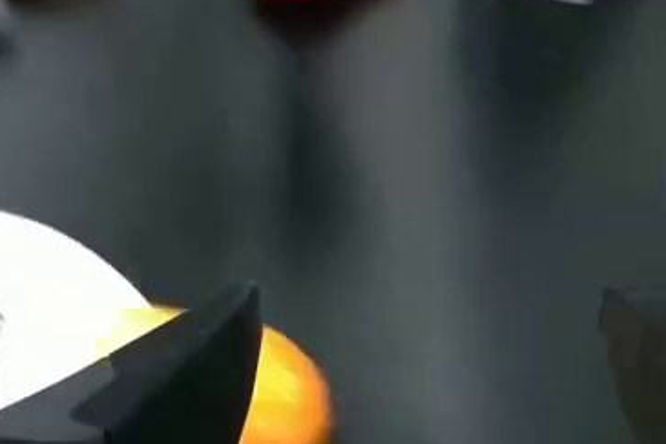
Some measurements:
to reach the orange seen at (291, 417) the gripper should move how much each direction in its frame left 4.9 centimeters, down 12.1 centimeters, forward 11.6 centimeters
